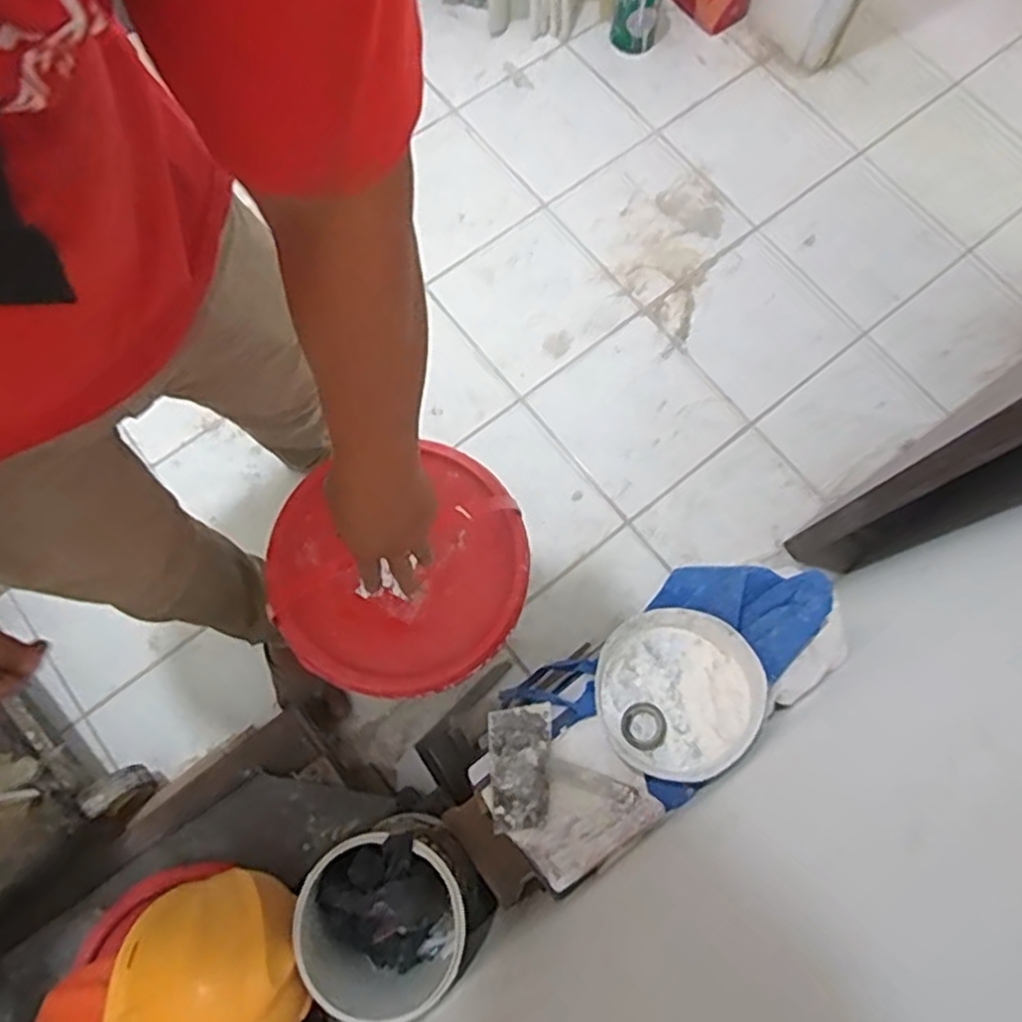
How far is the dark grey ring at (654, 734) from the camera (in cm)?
75.9
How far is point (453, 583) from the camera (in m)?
0.817
